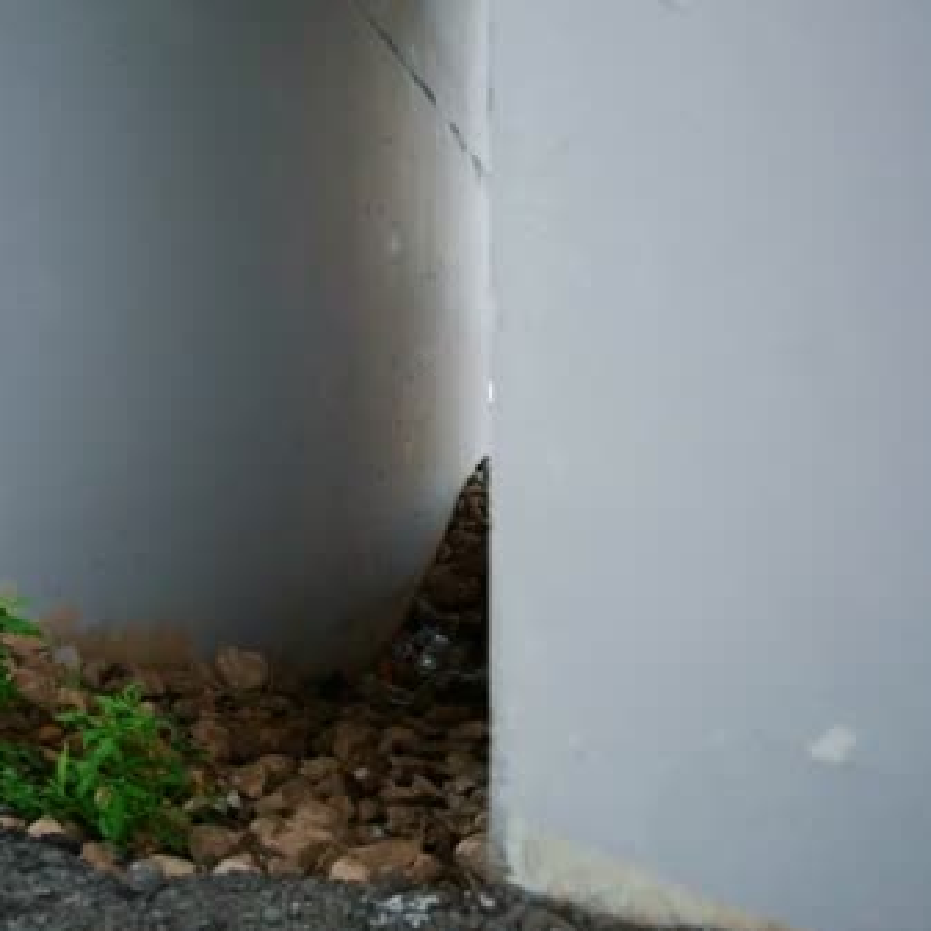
From the look of it, the small rock located at 396,860 is fifty-six centimetres from the camera.
From the lens, the green foliage in background located at 20,780 is about fifty-seven centimetres away.
Measured from the camera, the closer of the spot at 669,716 and the spot at 111,103 is the spot at 669,716.
Of the pair the spot at 45,12 and the spot at 509,214, the one farther out is the spot at 45,12.
The vector from the spot at 669,716 to the small rock located at 396,860 has a length of seventeen centimetres.
